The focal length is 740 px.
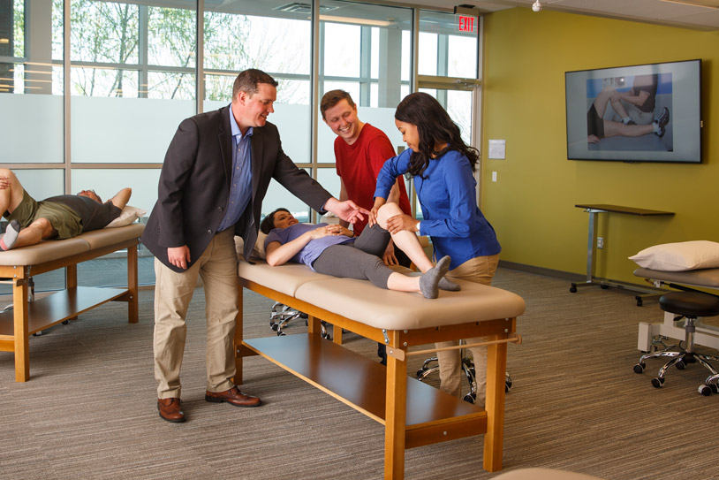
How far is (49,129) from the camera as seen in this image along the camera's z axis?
566cm

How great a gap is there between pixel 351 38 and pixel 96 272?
10.4ft

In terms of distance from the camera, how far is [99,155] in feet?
19.3

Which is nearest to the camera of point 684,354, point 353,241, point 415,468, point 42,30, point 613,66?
point 415,468

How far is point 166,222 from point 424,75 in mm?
4862

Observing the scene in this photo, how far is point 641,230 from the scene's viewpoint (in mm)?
6525

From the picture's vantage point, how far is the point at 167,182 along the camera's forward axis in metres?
3.11

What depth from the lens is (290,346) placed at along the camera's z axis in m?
3.62

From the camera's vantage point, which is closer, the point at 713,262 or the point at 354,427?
the point at 354,427

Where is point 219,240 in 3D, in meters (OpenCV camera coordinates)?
(-0.65, 0.00, 3.41)

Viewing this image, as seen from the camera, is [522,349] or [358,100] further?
[358,100]

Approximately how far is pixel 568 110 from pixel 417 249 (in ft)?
14.2

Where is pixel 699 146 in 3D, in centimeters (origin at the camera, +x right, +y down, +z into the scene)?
(270, -75, 601)

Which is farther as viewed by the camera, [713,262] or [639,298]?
[639,298]

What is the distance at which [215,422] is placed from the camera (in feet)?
10.6

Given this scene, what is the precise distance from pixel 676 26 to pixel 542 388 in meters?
3.57

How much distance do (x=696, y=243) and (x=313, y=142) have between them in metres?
3.59

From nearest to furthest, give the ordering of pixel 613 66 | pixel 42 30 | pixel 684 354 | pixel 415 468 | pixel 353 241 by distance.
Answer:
pixel 415 468 → pixel 353 241 → pixel 684 354 → pixel 42 30 → pixel 613 66

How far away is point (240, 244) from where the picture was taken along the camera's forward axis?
3.83 metres

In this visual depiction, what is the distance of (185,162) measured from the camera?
10.2 ft

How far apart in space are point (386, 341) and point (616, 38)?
5058 mm

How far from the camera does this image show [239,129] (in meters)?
3.30

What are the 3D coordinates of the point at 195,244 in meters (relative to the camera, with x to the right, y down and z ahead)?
(-0.72, 0.02, 3.24)
